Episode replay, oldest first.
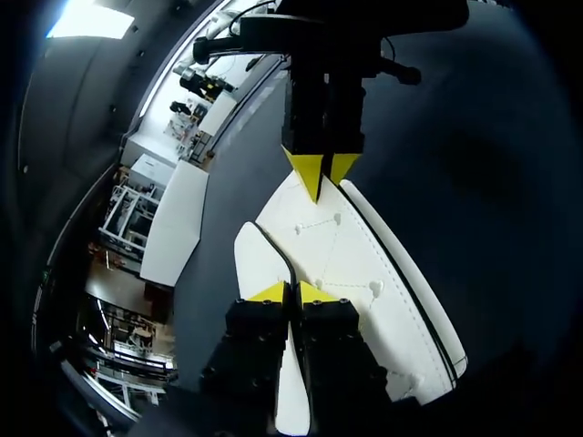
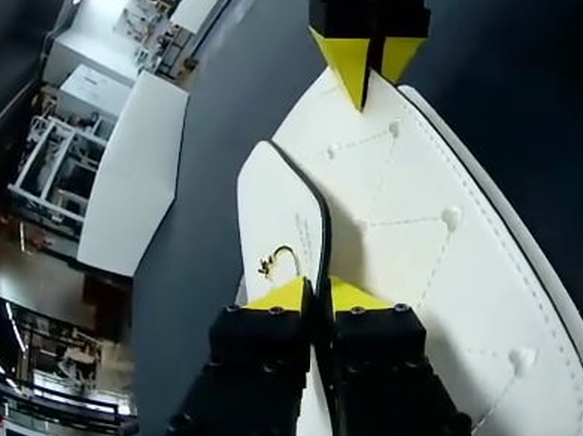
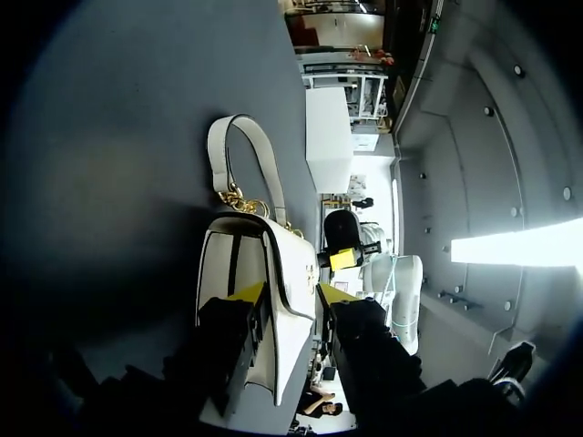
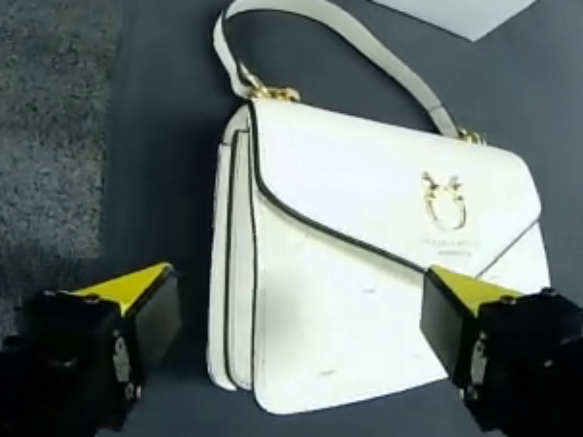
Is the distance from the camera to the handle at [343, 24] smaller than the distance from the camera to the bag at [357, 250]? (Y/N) N
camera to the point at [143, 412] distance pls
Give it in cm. The estimated depth of the point at [143, 412] from the camera is 17.7 cm.
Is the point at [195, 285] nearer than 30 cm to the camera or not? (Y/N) Y
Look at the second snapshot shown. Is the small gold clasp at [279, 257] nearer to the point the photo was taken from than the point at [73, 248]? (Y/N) Y
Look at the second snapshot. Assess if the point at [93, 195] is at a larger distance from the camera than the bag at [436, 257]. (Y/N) Y
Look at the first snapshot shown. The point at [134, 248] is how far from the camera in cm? From the look of it, the point at [134, 248] is 221.1 cm from the camera.
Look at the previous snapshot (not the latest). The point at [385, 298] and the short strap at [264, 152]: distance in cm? Between the point at [385, 298] and the short strap at [264, 152], the distance is 45.2 cm.
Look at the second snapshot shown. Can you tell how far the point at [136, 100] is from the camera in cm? Along the camera's viewing axis, the point at [136, 100] is 60.8 cm out.
